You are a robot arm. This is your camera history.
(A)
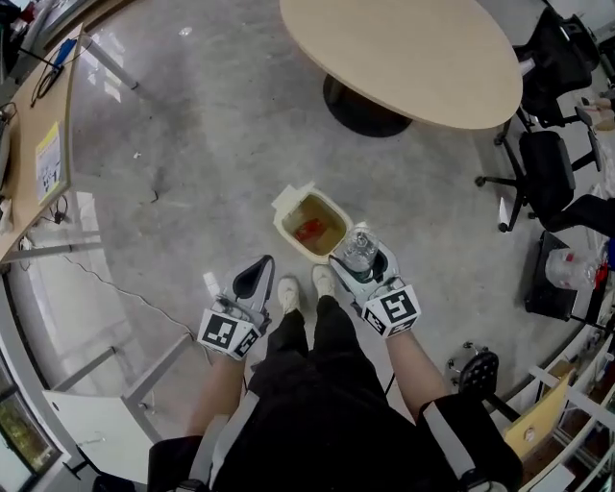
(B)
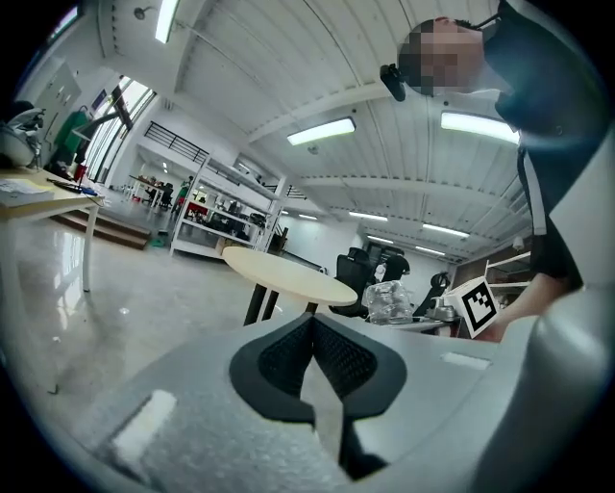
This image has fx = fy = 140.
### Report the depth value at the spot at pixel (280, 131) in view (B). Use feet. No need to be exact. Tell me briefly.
Its depth is about 8 ft.

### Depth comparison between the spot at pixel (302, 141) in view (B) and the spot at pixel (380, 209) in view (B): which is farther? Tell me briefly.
The spot at pixel (380, 209) in view (B) is further.

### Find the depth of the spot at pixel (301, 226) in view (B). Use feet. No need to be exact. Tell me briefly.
The camera is 21 ft from the spot at pixel (301, 226) in view (B).

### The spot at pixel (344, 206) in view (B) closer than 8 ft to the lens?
No.

